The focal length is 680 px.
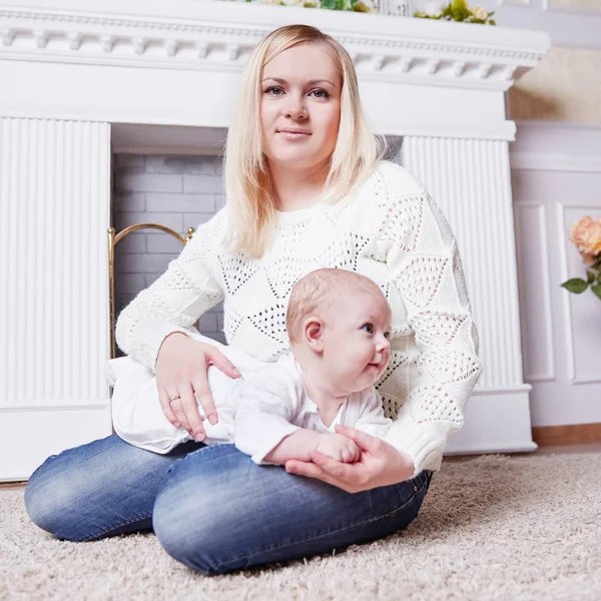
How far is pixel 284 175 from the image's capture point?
1249mm

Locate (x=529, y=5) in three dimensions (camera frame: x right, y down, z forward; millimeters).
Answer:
(961, -1238, 2846)

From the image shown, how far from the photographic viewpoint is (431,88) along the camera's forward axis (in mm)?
2479

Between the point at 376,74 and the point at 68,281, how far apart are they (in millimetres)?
1279

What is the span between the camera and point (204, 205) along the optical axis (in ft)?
8.41

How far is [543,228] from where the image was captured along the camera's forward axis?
2766 mm

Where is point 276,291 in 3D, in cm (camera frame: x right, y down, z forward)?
(-4, -1, 115)

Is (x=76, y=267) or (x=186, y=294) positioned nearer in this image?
(x=186, y=294)

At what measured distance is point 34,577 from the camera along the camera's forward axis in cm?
91

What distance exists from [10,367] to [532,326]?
6.35 ft

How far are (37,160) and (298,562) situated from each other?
1.72 meters

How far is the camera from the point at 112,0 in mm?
2158

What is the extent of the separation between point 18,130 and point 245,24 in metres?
0.82

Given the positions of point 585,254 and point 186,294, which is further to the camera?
point 585,254

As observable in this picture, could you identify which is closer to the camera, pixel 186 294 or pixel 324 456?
pixel 324 456

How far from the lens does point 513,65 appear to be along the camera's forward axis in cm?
249

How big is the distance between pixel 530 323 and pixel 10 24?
2.15m

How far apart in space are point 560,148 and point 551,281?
22.3 inches

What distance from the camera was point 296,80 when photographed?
3.81 ft

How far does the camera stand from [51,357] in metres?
2.13

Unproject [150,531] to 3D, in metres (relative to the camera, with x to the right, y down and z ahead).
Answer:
(-0.26, 0.41, 1.20)

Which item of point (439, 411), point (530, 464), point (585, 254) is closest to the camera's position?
point (439, 411)

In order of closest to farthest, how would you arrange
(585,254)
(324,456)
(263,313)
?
(324,456), (263,313), (585,254)
